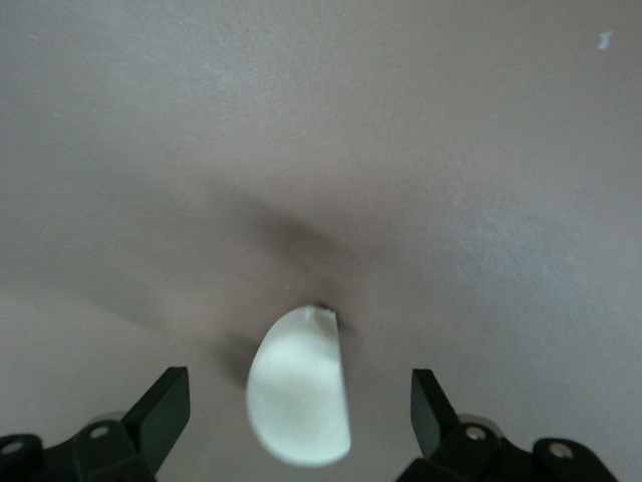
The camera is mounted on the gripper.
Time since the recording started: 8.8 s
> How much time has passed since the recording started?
8.8 seconds have passed since the recording started.
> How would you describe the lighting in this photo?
The lighting is soft and rather dim, with blurry shadows and a faint sheen in places.
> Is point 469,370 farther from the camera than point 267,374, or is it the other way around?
point 469,370
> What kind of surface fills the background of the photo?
It is a plain, smooth greyish surface with little on it.
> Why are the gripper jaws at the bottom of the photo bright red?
They aren't red; they're black.
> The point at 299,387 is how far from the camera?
~16.2 cm
